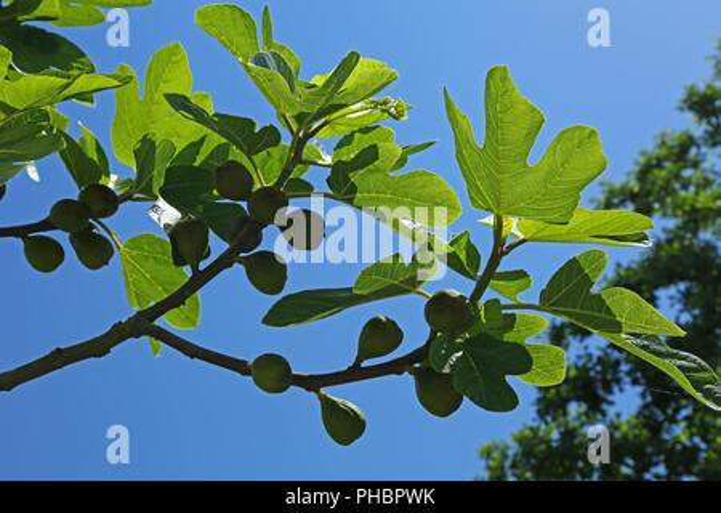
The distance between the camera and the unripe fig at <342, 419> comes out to 921 millimetres.
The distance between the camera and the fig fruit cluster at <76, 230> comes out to 995 millimetres.
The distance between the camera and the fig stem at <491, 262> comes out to 904 millimetres.
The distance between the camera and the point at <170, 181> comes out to 967 millimetres.
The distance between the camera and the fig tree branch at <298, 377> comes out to 905 millimetres.
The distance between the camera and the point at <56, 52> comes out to 1094 millimetres.
